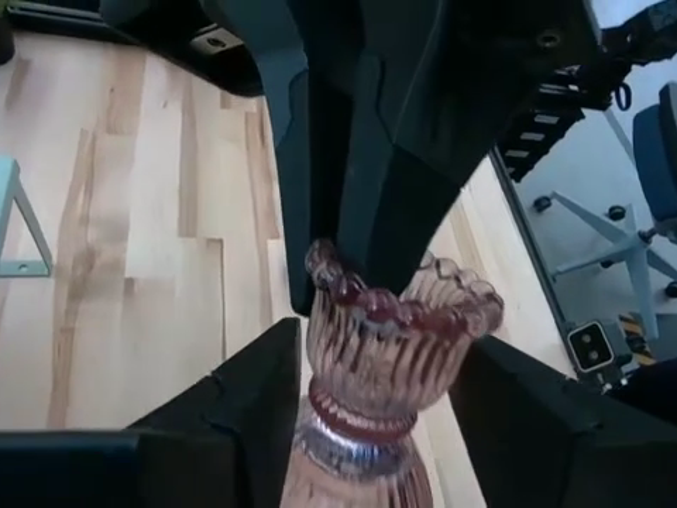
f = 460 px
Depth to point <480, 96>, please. 3.9 inches
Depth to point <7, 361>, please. 13.7 inches
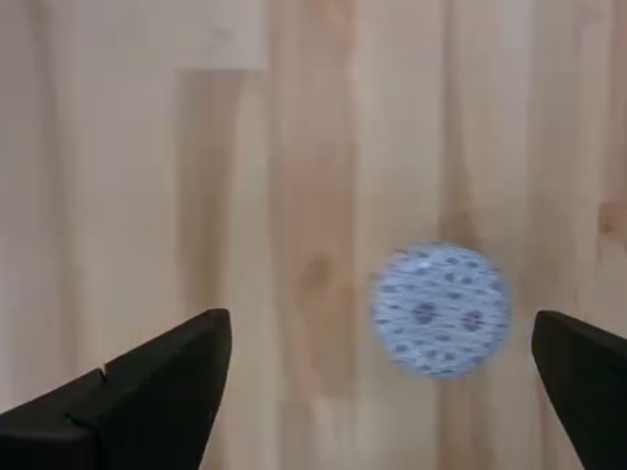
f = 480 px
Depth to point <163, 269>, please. 9.5 inches
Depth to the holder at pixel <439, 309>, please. 8.5 inches
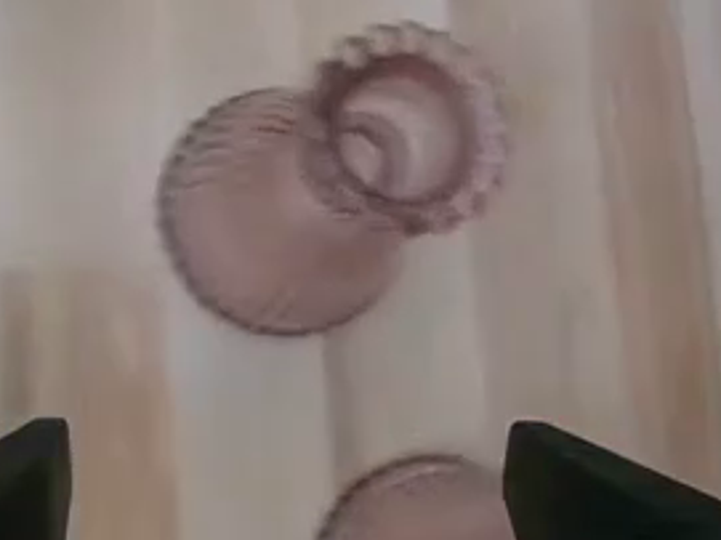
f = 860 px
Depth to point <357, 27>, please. 10.1 inches
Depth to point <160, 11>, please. 9.4 inches
